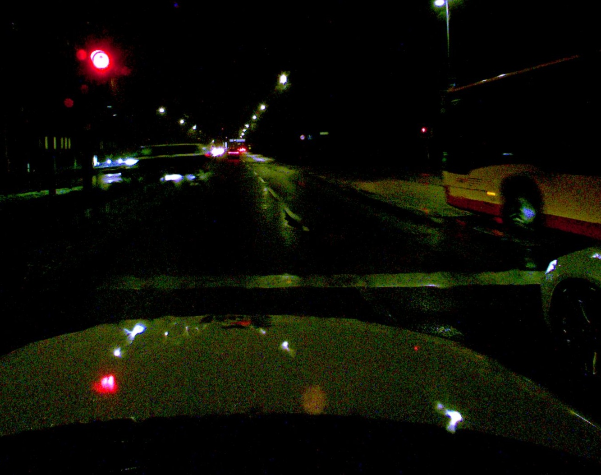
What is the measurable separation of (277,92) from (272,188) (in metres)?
42.5

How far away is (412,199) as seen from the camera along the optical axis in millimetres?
13448

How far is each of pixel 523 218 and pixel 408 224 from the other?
2.00m

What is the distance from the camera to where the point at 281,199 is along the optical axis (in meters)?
13.6

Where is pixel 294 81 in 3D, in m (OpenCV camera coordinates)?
(-0.58, -19.61, 54.54)

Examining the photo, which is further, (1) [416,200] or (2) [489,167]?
(1) [416,200]

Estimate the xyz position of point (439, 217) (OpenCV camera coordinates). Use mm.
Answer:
(2894, -475, 9973)

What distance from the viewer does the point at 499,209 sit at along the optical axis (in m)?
8.67

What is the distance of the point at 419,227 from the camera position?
898 centimetres

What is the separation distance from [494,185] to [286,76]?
151 ft

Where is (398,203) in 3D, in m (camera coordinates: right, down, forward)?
(2.65, -0.98, 12.65)

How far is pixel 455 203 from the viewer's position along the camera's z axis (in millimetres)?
10058

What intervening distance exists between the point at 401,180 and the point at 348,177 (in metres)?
3.01

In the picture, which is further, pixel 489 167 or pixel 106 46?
pixel 489 167

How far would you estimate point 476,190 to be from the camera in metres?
9.30

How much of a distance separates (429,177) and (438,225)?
11.5m

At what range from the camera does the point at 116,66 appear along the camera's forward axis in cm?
784

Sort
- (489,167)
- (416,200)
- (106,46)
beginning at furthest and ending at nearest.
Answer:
(416,200) → (489,167) → (106,46)

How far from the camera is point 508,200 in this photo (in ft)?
27.5

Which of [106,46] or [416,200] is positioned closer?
[106,46]

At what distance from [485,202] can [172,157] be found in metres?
17.1

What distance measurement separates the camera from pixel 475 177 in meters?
9.30

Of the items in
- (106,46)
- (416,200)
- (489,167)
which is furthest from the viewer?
(416,200)
